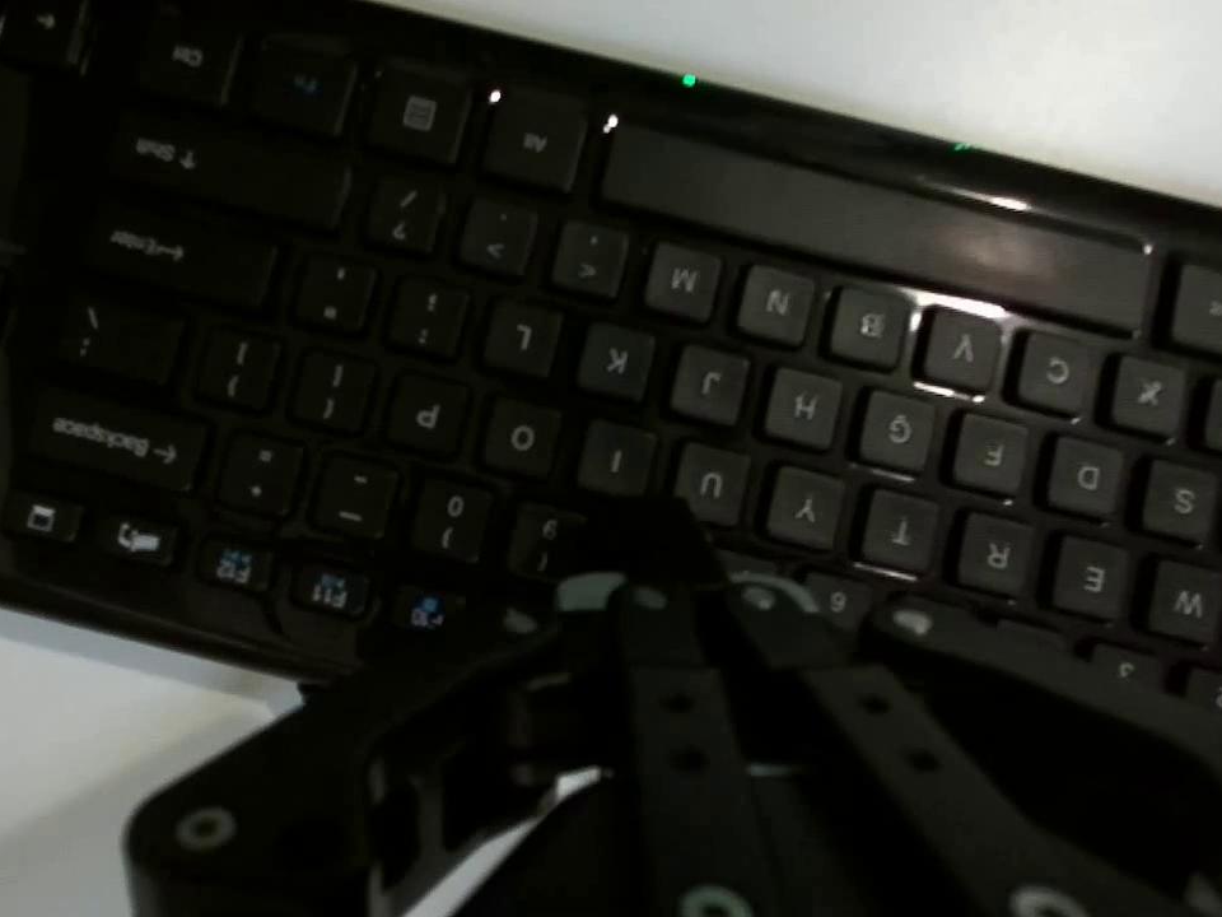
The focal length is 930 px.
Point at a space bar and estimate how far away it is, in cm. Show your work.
Pixel: (1068, 275)
Opposite edges: (608, 164), (1146, 292)
Size in the image = sqrt((1146 - 608)^2 + (292 - 164)^2) = 553 px
Real size: about 11.0 cm
Distance = focal length * real size / size in the image = 930 * 11.0 / 553 = 18.5 cm
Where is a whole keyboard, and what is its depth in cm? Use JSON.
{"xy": [191, 310], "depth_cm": 18.5}
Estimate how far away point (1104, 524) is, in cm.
18.2
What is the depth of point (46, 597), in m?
0.18
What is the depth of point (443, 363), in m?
0.18
